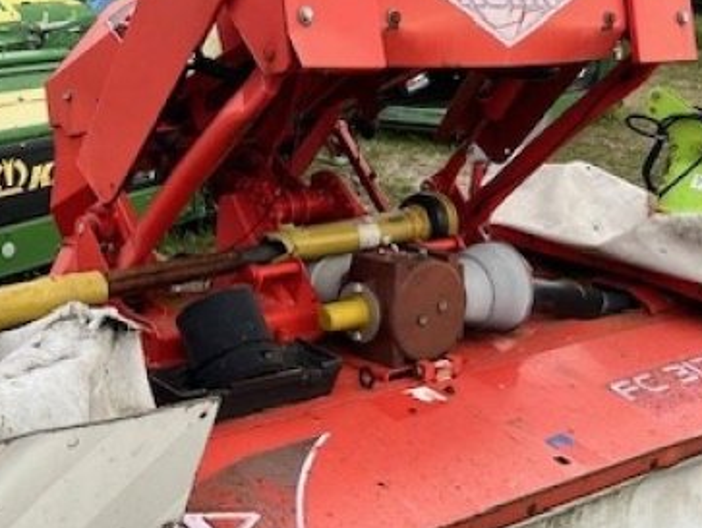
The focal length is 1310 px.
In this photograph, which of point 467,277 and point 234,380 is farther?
point 467,277

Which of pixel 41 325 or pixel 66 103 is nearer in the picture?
pixel 41 325

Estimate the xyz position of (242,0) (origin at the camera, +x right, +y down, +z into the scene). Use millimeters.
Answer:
(-188, -457, 2258)

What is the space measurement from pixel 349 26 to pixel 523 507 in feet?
3.01

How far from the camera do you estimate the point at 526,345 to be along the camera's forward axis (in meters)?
3.12

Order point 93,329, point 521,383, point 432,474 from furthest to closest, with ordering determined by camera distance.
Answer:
point 521,383 > point 432,474 > point 93,329

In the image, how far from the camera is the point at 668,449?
2.68 metres

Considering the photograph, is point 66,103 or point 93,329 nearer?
point 93,329

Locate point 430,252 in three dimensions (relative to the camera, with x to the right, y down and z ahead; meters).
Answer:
(0.18, -0.03, 3.04)

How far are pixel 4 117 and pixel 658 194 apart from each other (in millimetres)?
2279

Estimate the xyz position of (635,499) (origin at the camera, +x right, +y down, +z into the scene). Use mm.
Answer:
(563, 469, 2702)

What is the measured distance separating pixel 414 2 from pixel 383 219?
0.74m

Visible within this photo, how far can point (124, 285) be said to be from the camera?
8.40 ft

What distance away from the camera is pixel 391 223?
2976 mm

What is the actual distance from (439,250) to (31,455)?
1589 millimetres

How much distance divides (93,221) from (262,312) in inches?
18.2

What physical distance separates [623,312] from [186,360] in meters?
1.27

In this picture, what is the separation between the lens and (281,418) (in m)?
2.60

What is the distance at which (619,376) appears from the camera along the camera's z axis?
9.84 feet

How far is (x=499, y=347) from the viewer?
122 inches

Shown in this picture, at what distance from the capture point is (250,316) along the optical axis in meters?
2.62

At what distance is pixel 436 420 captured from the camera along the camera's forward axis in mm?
2654

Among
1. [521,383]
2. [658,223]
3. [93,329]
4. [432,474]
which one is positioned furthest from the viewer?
[658,223]
